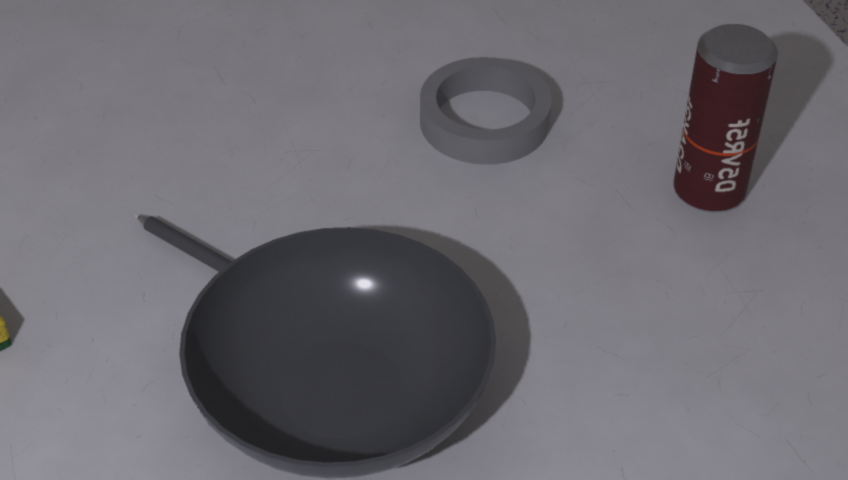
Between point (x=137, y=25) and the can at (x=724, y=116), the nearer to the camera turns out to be the can at (x=724, y=116).
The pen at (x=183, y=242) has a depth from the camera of ninety-six centimetres.
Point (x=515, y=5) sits one hundred eighteen centimetres from the camera.
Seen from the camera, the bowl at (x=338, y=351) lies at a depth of ninety centimetres.
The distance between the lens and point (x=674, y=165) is one hundred three centimetres.
